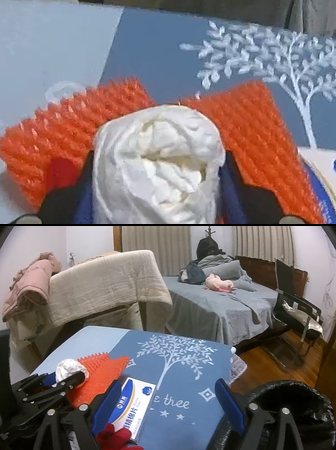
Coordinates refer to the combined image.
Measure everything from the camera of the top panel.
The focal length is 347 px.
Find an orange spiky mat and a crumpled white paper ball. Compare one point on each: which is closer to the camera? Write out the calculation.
Orange spiky mat: at (69, 136), depth ~ 18.6 cm
Crumpled white paper ball: at (161, 187), depth ~ 9.6 cm
Comparison: 9.6 < 18.6
Closer: crumpled white paper ball
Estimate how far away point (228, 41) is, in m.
0.34
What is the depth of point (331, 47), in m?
0.35
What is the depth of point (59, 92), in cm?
26.6
